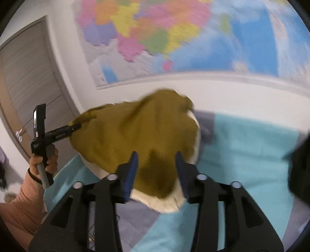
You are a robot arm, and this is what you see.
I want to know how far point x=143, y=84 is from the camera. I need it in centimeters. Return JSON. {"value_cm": 55.2}
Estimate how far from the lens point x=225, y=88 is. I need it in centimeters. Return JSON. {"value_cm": 32.7}
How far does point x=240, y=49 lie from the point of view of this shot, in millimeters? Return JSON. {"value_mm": 204}
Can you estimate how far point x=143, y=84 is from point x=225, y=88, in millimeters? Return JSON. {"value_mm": 376}
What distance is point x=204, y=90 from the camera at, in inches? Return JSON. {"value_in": 15.0}
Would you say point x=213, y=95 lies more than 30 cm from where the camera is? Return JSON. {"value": true}
